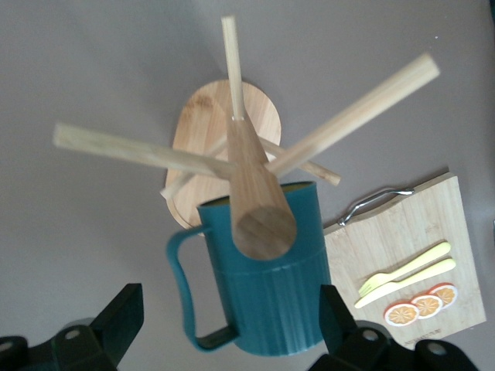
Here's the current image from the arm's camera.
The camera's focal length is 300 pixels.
Which way should the end effector shift to line up with the cup at (267,293), left or right?
right
